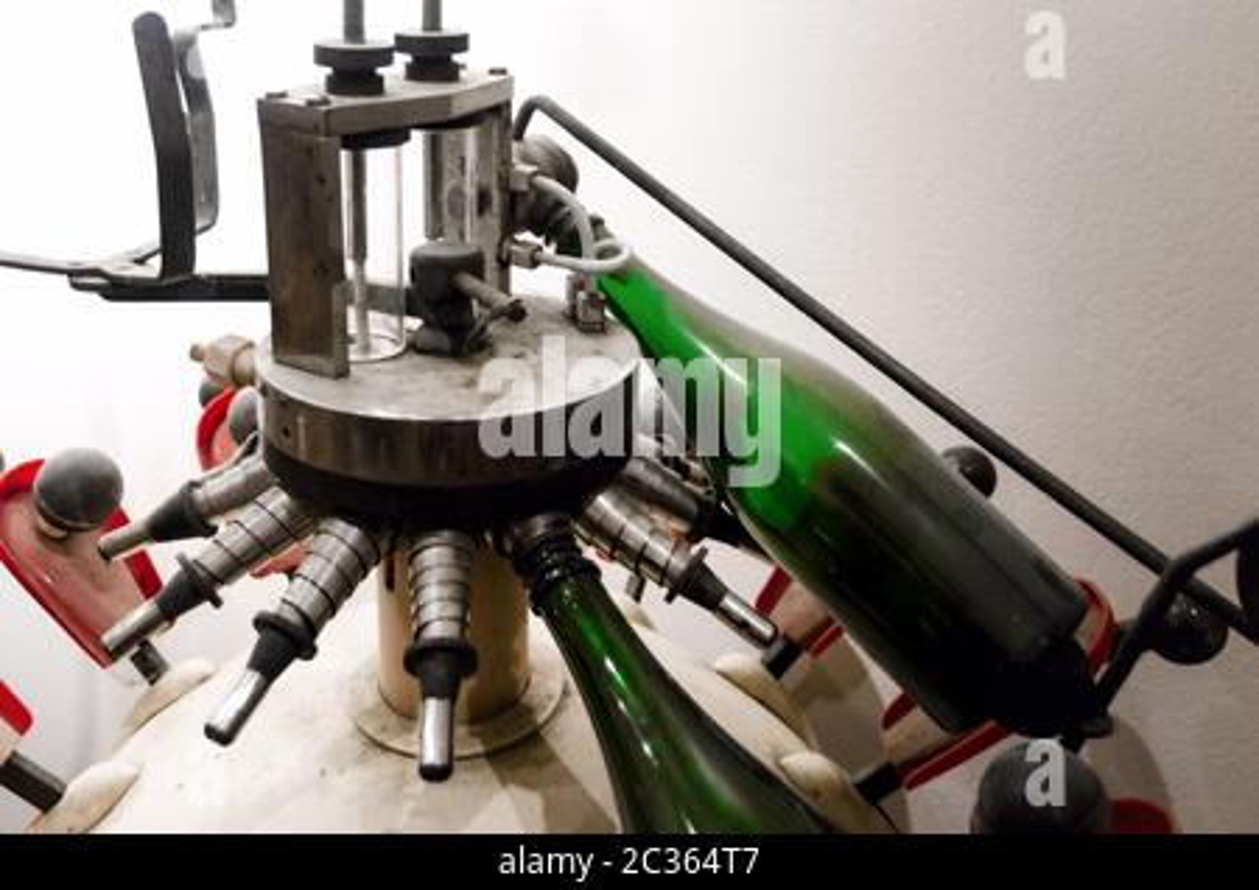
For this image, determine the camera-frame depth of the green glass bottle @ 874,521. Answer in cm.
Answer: 87.6cm
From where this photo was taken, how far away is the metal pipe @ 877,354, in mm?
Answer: 1060mm
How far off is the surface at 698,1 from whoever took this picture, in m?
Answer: 1.180m
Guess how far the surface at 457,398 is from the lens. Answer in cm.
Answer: 82.0cm
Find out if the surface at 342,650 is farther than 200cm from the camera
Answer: No
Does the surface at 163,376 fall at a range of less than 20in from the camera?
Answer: No
